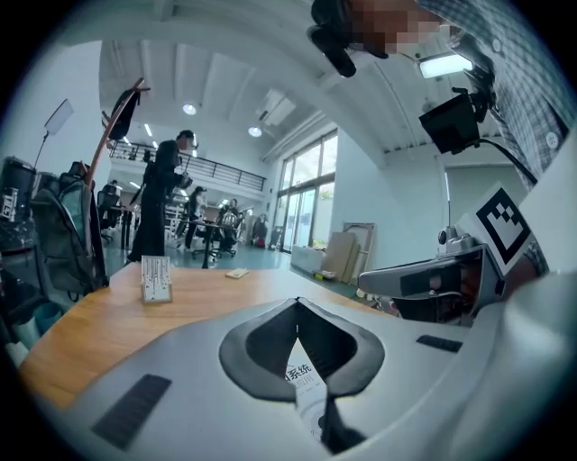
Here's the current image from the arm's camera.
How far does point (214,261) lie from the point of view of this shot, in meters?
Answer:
2.314 meters
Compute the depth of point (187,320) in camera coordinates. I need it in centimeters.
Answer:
26.8 centimeters
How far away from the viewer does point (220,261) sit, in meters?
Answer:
2.419 meters
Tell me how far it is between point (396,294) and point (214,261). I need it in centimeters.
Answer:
276.4 centimeters
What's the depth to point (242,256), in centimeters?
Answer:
329.3 centimeters
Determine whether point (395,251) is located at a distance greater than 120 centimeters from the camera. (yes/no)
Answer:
yes
